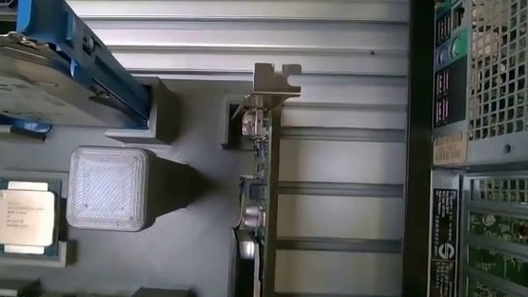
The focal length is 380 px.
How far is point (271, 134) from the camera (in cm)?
18.7
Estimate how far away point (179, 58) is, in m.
0.280
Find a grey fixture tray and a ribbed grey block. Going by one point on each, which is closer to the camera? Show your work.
Grey fixture tray: pixel (183, 250), depth ≈ 26.7 cm
Ribbed grey block: pixel (110, 189), depth ≈ 12.8 cm
Depths: 12.8 < 26.7
Answer: ribbed grey block
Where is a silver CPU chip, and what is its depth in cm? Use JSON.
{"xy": [25, 217], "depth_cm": 25.8}
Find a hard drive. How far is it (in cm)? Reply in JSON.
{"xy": [12, 69], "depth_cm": 14.4}
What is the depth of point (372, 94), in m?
0.271
